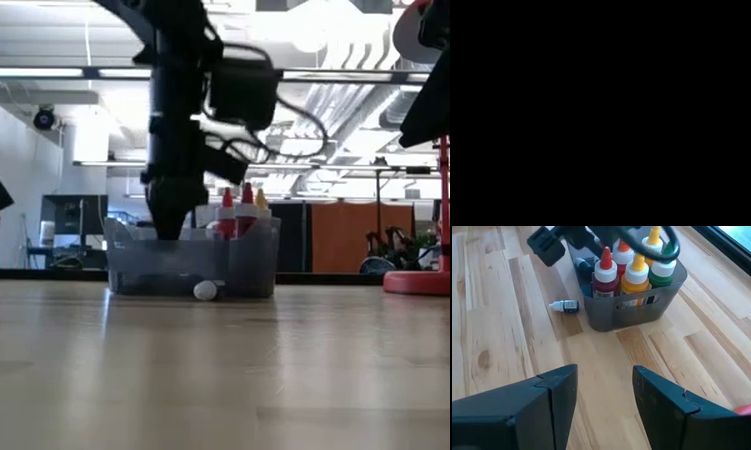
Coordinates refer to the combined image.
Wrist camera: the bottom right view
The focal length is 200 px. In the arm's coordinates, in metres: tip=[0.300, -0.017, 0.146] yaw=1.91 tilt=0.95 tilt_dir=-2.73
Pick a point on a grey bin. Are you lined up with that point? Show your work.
Grey bin: pixel (634, 303)
Spot straight below the gripper: (609, 427)
Gap right in the image ≈ 0.038 m
Gap up in the image ≈ 0.132 m
Image right, in the arm's axes = (cos(yaw), sin(yaw)) = (cos(1.91), sin(1.91)) = (-0.333, 0.943)
Image up, in the arm's axes = (-sin(yaw), cos(yaw)) = (-0.943, -0.333)
Move = gap right × image right + gap up × image up = 0.038 × (-0.333, 0.943) + 0.132 × (-0.943, -0.333) = (-0.137, -0.008) m
Target = tip + move = (0.300, -0.017) + (-0.137, -0.008) = (0.163, -0.025) m
Distance to move = √((-0.137)² + (-0.008)²) = 0.137 m
Lined up (within 0.02 m)? 0.137 ≥ 0.02, so no
